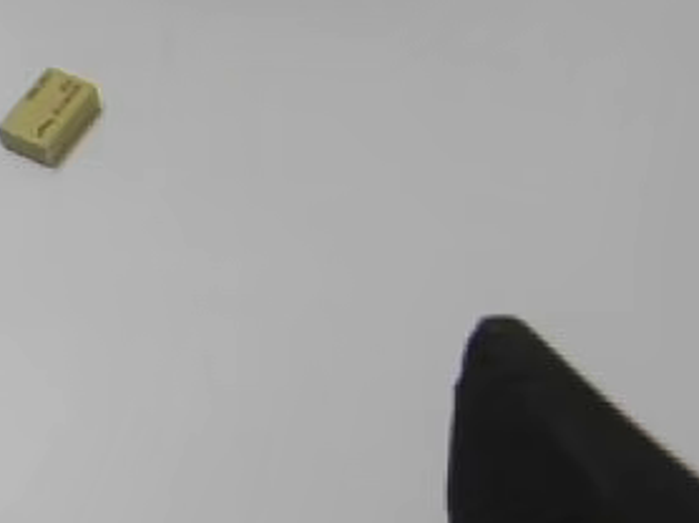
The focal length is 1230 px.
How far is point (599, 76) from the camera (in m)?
0.437
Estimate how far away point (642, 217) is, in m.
0.400
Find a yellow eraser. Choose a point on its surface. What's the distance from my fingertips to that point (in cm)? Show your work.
Where the fingertips would meet: pixel (217, 421), depth ≈ 12.1 cm
Yellow eraser: pixel (59, 106), depth ≈ 42.0 cm
Forward = object depth - fingertip depth = 42.0 - 12.1 = 29.9 cm
Right of the fingertips ≈ -5.7 cm
Down from the fingertips ≈ -4.5 cm
Total distance = √(forward² + right² + down²) = √(29.9² + (-5.7)² + (-4.5)²) = 30.8 cm
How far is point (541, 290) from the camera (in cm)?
38.4
